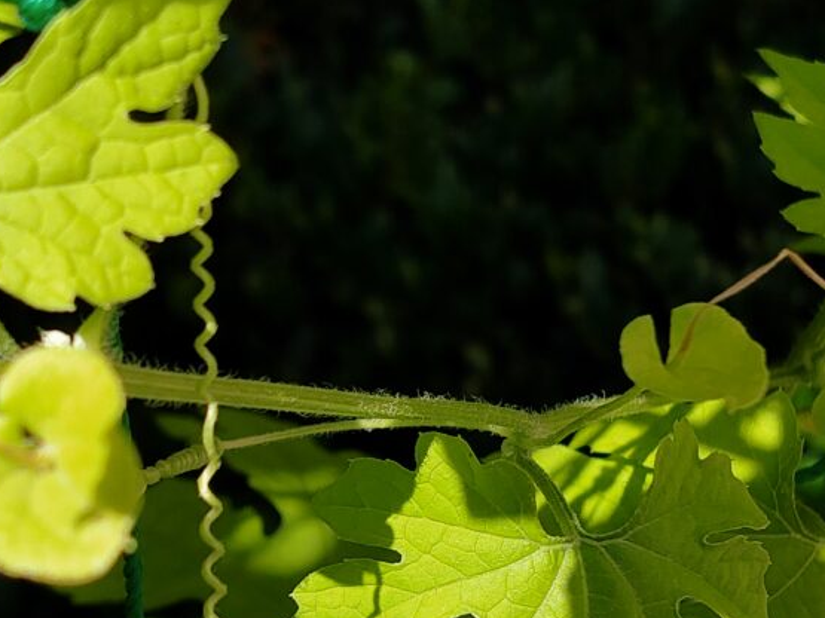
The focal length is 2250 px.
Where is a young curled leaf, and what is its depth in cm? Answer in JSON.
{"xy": [46, 471], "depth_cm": 22.4}
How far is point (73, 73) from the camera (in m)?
0.260
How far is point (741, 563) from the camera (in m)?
0.314
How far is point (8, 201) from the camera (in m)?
0.264
